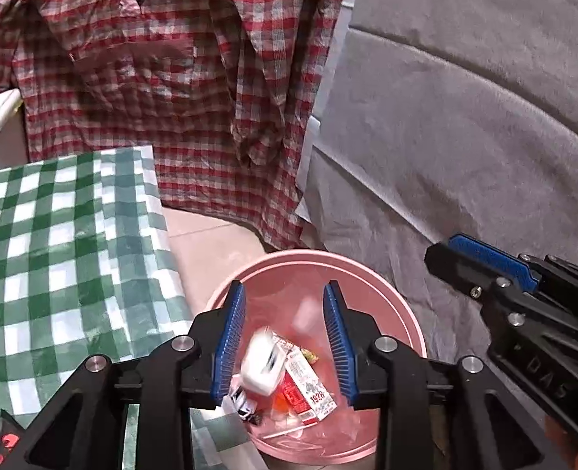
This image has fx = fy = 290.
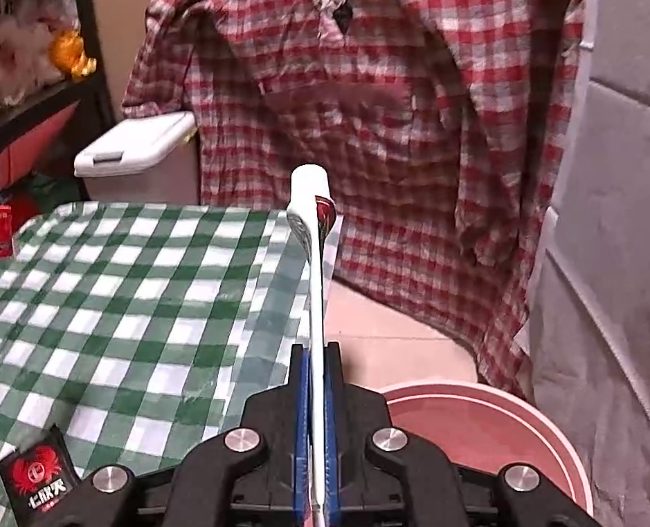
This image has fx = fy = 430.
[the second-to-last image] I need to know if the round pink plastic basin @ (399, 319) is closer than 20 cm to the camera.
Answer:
no
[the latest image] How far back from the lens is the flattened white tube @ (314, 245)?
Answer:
12.4 cm
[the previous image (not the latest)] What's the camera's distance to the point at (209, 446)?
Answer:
16.7 cm
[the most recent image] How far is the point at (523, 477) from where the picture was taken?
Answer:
6.5 cm
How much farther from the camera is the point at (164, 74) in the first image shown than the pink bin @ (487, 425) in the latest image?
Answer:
11.6 cm
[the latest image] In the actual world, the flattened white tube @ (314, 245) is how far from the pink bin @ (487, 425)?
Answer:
32.6 cm
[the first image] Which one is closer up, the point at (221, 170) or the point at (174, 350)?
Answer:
the point at (174, 350)
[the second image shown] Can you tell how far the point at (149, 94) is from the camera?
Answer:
79.4 cm
